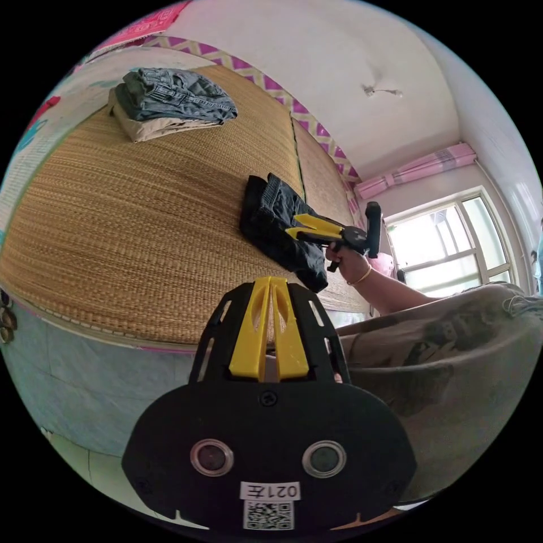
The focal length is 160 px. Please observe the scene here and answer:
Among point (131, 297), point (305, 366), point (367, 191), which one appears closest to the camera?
point (305, 366)

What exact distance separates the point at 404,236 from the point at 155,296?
2.841 metres

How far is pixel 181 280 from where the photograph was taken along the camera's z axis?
12.61 inches

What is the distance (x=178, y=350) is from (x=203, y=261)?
8.55 inches

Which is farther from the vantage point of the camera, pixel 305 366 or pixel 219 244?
pixel 219 244

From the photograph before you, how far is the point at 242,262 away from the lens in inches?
17.69

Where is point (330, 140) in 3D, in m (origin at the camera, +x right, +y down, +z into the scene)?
(0.812, -1.918, 1.679)

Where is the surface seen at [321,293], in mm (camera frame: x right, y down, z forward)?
(228, 79, 727)

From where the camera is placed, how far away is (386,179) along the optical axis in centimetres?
184.8

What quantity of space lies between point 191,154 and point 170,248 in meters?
0.339

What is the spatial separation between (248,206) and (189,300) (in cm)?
33.5

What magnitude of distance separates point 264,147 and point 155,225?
28.40 inches

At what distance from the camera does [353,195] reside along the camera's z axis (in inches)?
89.39

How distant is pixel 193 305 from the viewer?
0.325 metres

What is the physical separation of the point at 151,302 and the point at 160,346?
3.76 inches

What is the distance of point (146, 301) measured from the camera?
0.841 feet

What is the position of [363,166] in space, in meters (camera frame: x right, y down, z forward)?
(1.508, -1.832, 2.036)

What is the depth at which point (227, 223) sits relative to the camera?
43.6 cm

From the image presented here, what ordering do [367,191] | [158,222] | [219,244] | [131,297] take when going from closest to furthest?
1. [131,297]
2. [158,222]
3. [219,244]
4. [367,191]

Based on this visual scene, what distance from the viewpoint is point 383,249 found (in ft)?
6.562

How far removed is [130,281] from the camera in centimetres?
24.2

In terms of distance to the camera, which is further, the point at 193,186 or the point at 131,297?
the point at 193,186

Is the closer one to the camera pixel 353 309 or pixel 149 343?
pixel 149 343
